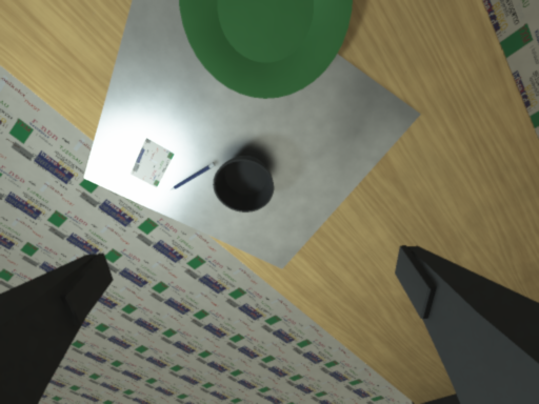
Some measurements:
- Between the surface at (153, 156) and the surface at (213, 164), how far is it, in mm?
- Roughly 107 mm.
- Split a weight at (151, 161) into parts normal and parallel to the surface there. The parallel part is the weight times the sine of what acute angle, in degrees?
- Roughly 0 degrees.
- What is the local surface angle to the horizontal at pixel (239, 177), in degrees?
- Roughly 0 degrees.
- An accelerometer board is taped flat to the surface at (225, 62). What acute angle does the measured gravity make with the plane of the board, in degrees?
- Roughly 77 degrees.
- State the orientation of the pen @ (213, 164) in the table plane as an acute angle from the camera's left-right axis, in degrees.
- Roughly 32 degrees.
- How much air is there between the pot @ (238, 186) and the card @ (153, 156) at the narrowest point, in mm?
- Roughly 85 mm.
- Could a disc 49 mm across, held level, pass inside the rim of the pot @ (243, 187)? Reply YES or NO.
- YES.
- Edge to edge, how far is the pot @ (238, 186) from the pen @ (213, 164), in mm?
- Roughly 15 mm.
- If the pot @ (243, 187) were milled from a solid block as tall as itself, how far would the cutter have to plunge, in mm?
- Roughly 38 mm.
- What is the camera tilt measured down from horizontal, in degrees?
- Roughly 57 degrees.
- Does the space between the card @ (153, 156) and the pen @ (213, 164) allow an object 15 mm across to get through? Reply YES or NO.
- YES.
